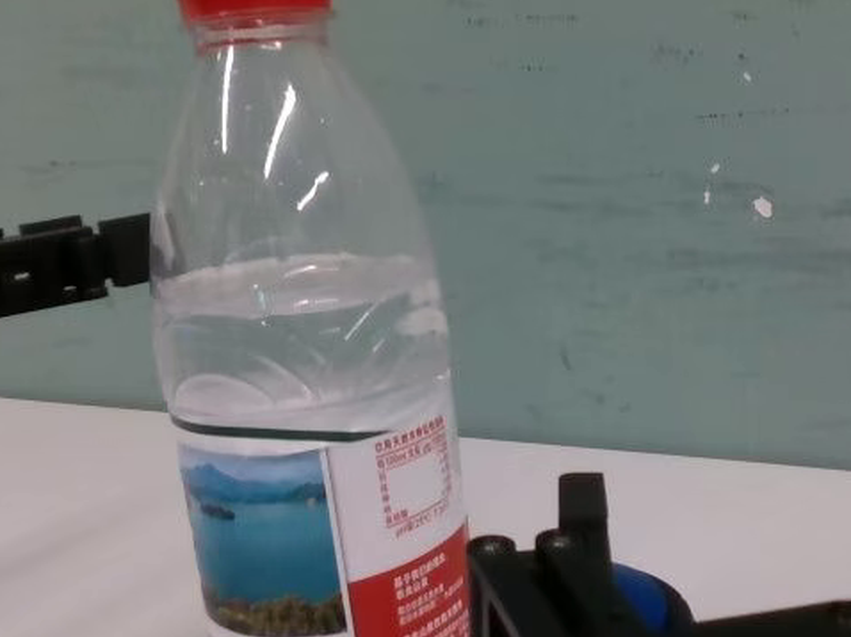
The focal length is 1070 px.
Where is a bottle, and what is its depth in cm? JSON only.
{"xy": [301, 335], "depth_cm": 21.7}
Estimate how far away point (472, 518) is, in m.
0.480
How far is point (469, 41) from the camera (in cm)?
52.5
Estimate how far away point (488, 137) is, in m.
0.534
